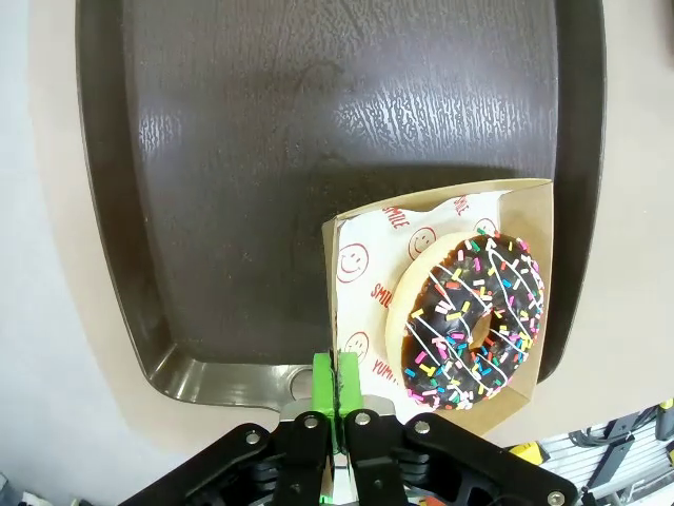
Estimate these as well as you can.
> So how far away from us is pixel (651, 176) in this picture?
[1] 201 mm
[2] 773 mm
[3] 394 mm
1
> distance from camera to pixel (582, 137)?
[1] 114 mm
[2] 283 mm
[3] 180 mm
3
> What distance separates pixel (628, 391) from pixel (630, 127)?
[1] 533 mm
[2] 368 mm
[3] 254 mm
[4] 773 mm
3
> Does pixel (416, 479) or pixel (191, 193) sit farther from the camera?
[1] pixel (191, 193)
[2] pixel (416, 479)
1
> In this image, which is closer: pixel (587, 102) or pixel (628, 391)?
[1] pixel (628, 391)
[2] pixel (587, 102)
2
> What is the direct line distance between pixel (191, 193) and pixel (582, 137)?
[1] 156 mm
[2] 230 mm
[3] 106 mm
2
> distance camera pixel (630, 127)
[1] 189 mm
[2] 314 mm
1
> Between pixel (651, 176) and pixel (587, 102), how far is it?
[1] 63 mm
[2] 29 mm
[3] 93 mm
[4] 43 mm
3
